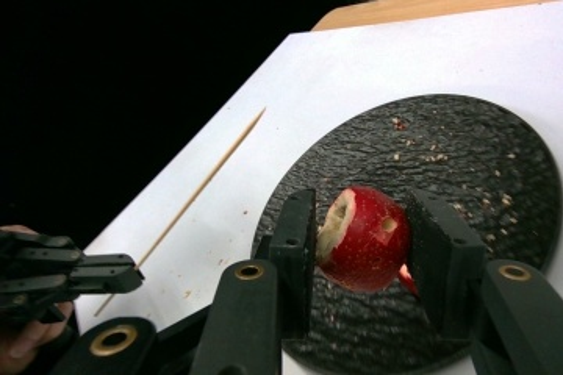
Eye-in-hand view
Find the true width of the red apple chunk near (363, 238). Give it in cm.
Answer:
2.5 centimeters.
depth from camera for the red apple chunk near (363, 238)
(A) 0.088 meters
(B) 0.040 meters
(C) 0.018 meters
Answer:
A
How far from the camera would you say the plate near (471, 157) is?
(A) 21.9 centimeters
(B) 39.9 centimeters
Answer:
A
